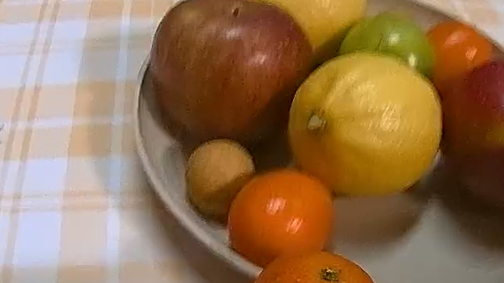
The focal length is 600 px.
> If I flick the lemon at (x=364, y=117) sideways toward whichever left-or-right border of the image is farthest, does it go left or right?
Left.
> Working up from the photo's lower edge, would the lemon be met later than the green fruit at (x=391, y=35)?
No.
> If you crop this photo from the bottom edge upward, is the lemon the last of the two to be cut away, compared with the green fruit at (x=391, y=35)?
No.
> If a marble started at the shallow plate at (x=431, y=242) and rolled straight toward the left edge of the photo, would it cross the photo's centre line?
Yes.
> Of the two upright gridlines in a rule-of-thirds overlay, which one, left or right, is closer to the shallow plate at (x=431, y=242)?
Right.
> Were the photo reflected across its vertical midline, where would the green fruit at (x=391, y=35) end up, left or right?
Left.
